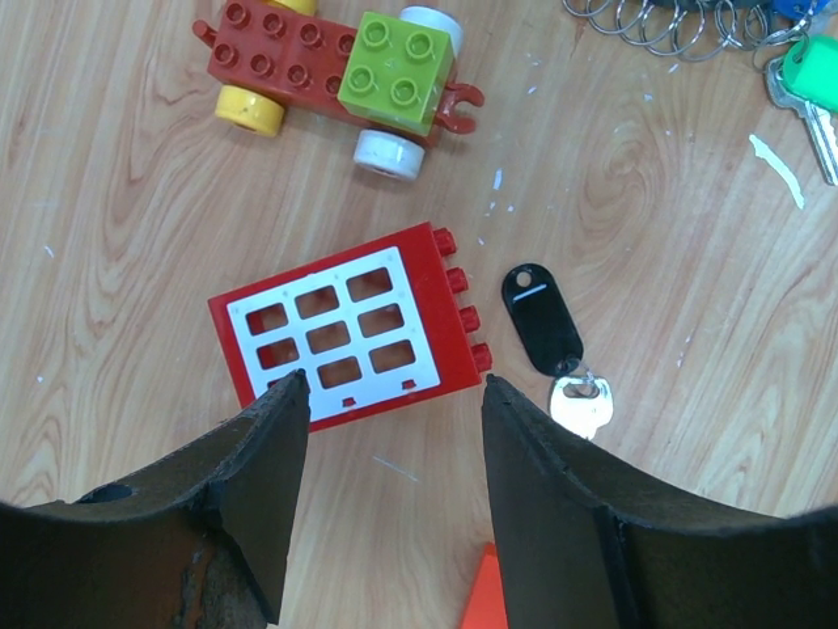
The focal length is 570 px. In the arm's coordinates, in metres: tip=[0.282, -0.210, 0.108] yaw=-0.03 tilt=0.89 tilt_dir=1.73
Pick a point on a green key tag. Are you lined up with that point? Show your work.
Green key tag: pixel (836, 75)
Going straight down, the gripper lands at: (434, 362)
Error right in the picture ≈ 0.144 m
Error up in the picture ≈ 0.108 m
Picture right, in the arm's axes = (cos(yaw), sin(yaw)) = (cos(-0.03), sin(-0.03)) = (1.000, -0.030)
Picture up, in the arm's axes = (-sin(yaw), cos(yaw)) = (0.030, 1.000)
Move = error right × picture right + error up × picture up = 0.144 × (1.000, -0.030) + 0.108 × (0.030, 1.000) = (0.147, 0.104) m
Goal = tip + move = (0.282, -0.210) + (0.147, 0.104) = (0.429, -0.106) m
Distance to move = √(0.147² + 0.104²) = 0.180 m
Lined up (within 0.02 m)? 0.180 ≥ 0.02, so no
